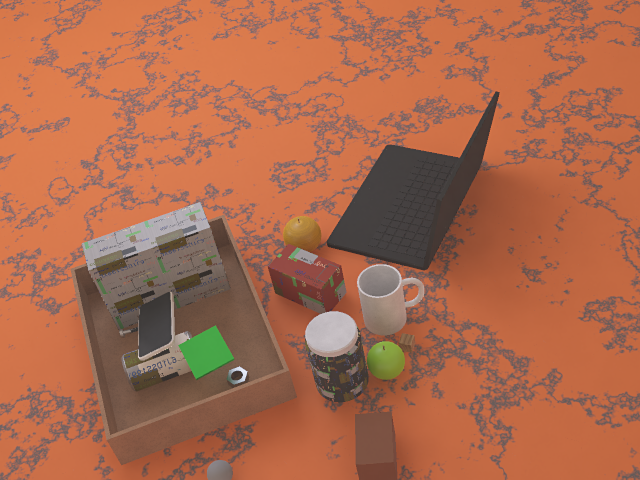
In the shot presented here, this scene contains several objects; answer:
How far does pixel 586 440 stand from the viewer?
136.1 cm

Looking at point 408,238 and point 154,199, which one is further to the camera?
point 154,199

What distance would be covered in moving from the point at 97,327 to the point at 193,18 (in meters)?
1.03

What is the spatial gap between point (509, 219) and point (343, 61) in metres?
0.65

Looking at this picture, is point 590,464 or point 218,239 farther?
point 218,239

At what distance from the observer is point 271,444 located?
143.9cm

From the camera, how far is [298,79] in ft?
6.95

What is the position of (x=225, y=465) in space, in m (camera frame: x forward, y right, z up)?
(1.384, -0.144, -0.342)

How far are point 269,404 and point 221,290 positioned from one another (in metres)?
0.28

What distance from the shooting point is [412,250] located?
166.7 centimetres

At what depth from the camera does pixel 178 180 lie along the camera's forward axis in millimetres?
1928

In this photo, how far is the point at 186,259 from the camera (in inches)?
62.55

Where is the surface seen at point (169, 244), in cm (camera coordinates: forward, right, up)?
(155.0, -25.6, -0.8)

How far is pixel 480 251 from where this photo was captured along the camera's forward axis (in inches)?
65.24

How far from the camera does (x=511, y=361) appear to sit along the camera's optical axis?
1.48 meters

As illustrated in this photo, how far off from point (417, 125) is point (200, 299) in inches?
24.10

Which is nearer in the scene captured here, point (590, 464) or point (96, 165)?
point (590, 464)

